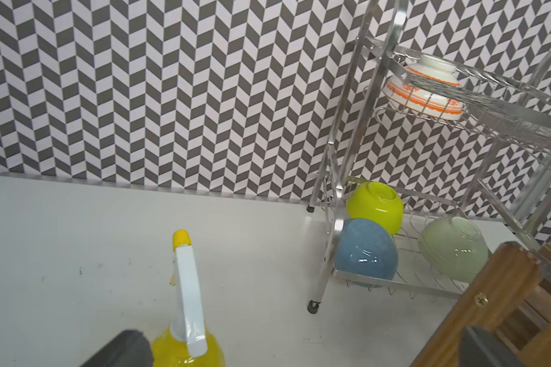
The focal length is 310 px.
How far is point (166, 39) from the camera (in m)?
0.500
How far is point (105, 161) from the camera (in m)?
0.594
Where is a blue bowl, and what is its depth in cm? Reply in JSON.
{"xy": [365, 254], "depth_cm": 46.2}
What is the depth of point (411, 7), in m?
0.535
